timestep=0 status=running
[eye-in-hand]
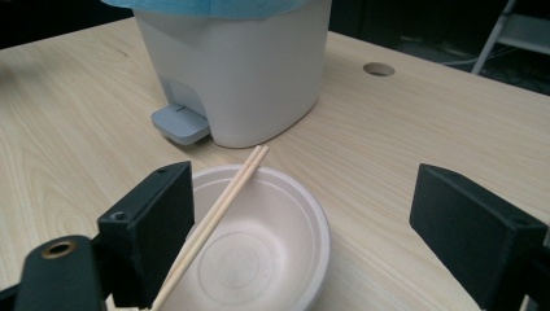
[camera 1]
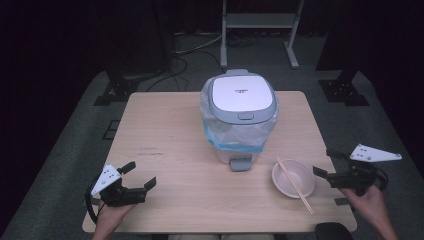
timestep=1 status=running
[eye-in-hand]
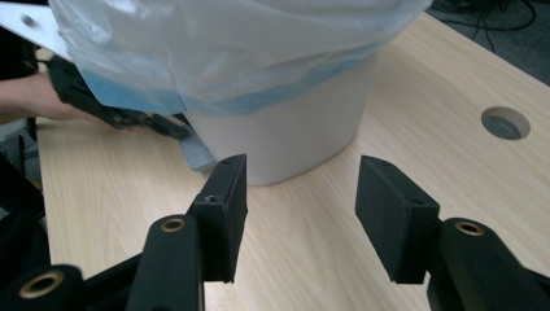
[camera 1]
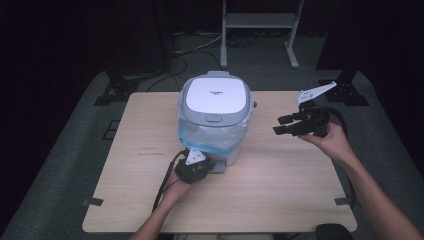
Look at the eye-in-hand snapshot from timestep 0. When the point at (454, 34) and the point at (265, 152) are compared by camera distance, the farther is the point at (454, 34).
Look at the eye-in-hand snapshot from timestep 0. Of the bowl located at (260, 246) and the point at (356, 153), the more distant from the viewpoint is the point at (356, 153).
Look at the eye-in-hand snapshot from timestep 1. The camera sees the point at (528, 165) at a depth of 29.5 cm.
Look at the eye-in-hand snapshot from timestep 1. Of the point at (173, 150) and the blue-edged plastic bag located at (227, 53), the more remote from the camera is the point at (173, 150).
